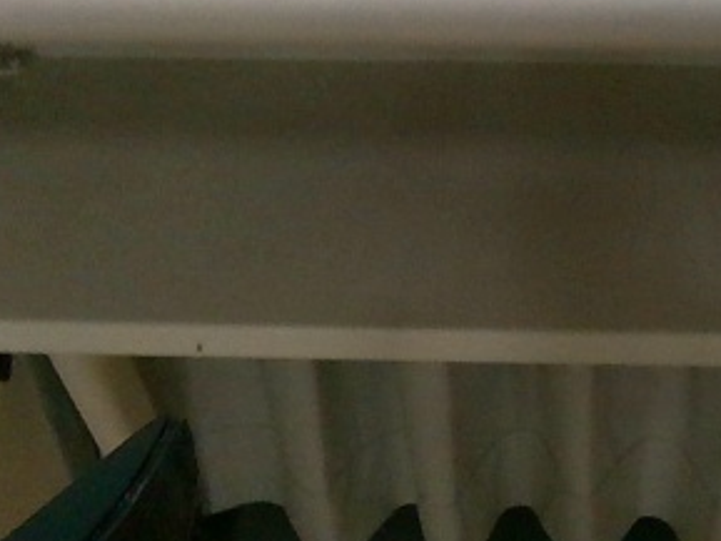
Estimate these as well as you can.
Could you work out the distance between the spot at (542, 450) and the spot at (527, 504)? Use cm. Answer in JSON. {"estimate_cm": 5.9}
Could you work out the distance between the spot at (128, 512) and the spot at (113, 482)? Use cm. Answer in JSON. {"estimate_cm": 0.3}
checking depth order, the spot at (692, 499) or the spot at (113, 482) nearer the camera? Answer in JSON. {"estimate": "spot at (113, 482)"}
